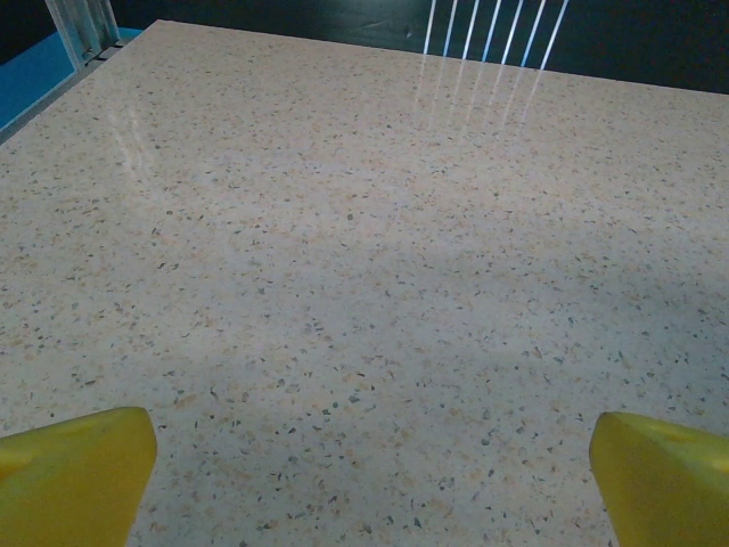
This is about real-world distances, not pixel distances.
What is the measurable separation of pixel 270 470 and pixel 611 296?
0.603ft

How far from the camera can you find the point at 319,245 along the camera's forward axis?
23.4 cm

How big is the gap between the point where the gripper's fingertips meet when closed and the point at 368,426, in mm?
81

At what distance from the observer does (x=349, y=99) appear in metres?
0.34

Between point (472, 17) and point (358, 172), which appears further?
point (472, 17)

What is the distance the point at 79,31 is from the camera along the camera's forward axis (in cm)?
40.3

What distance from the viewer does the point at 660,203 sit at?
0.28 meters

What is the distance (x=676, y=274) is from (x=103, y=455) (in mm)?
275

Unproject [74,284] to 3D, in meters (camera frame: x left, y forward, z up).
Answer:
(0.135, 0.205, -0.005)

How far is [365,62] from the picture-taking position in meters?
0.39

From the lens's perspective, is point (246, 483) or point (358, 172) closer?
point (246, 483)

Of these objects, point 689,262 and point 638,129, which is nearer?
point 689,262

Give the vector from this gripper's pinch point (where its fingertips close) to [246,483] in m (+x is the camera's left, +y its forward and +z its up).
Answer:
(0.042, 0.060, -0.039)

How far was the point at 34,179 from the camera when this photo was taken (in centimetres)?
25.2

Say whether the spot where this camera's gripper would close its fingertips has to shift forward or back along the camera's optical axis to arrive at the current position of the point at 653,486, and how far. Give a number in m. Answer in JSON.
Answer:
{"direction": "back", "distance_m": 0.019}

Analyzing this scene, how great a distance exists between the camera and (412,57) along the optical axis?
1.335ft

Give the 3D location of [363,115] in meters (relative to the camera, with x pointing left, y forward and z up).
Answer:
(0.000, 0.329, 0.117)

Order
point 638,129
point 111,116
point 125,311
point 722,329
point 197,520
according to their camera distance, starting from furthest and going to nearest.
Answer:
point 638,129 > point 111,116 > point 722,329 > point 125,311 > point 197,520

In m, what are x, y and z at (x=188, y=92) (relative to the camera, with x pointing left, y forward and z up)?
(0.132, 0.332, 0.135)

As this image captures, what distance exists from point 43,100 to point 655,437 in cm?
44.5

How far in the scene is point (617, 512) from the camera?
0.08 meters

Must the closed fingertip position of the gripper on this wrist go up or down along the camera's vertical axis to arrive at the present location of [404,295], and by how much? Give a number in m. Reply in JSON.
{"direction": "up", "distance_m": 0.023}

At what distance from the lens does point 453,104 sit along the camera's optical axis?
0.35 m

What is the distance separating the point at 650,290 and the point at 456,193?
11.9 centimetres

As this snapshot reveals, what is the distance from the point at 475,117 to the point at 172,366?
0.913 ft

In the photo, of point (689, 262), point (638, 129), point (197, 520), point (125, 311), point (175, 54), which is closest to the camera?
point (197, 520)

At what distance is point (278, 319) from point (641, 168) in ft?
0.91
